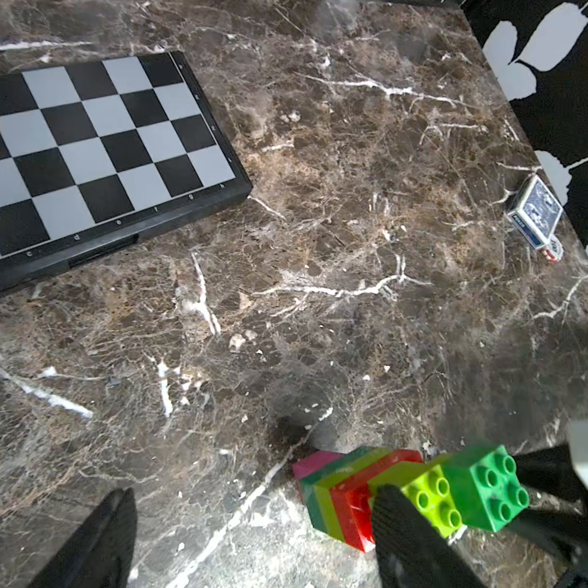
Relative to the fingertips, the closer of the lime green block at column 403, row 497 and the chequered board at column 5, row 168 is the lime green block.
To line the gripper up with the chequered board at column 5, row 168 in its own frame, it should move 16.9 cm left and 4.5 cm up.
